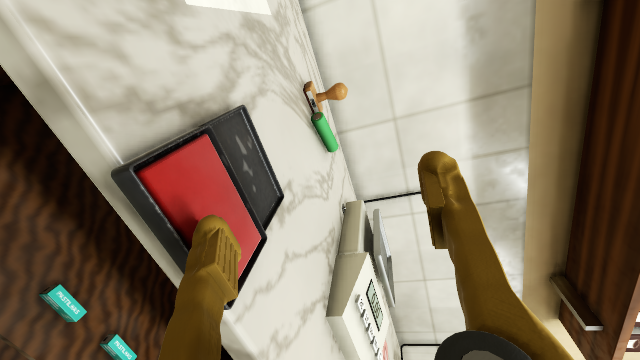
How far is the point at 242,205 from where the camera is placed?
0.671 ft

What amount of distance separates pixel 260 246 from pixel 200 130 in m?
0.107

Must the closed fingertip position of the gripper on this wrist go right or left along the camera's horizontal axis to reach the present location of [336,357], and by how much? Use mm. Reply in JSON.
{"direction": "right", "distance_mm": 23}

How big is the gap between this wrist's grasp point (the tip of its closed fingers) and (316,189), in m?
0.296

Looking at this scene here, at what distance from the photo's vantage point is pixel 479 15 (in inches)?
20.49

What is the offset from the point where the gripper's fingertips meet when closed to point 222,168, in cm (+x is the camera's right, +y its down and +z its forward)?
(-7.4, -2.3, 5.5)

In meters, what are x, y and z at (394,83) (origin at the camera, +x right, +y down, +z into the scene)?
(0.180, -0.233, 0.611)

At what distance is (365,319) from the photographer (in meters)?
0.405

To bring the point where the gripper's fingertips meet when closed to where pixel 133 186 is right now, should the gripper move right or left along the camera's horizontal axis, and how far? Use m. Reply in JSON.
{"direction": "left", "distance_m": 0.095}

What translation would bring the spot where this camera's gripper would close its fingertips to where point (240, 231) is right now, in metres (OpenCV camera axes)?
(-0.063, 0.026, 0.061)

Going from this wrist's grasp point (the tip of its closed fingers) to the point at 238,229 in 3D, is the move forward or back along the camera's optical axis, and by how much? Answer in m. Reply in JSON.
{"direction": "forward", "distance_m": 0.059}

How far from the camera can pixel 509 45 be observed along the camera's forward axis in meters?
0.535

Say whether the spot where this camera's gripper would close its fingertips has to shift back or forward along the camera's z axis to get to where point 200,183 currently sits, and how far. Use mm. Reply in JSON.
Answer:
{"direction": "forward", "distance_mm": 31}

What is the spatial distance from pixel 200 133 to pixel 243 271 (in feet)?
0.360

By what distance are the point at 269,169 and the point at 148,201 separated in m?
0.152

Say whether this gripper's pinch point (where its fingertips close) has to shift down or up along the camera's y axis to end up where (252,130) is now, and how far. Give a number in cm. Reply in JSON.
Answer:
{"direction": "up", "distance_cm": 6.5}

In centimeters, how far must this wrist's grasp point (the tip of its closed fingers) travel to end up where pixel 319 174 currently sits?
32.9

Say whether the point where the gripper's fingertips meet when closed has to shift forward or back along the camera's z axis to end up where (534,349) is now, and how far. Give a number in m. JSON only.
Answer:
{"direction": "back", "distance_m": 0.087}

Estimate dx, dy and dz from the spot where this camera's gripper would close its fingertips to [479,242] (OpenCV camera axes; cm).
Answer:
(4.5, 0.4, -6.2)

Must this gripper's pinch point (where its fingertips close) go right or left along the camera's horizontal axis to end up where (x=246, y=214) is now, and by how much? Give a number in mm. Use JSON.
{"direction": "left", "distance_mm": 62}
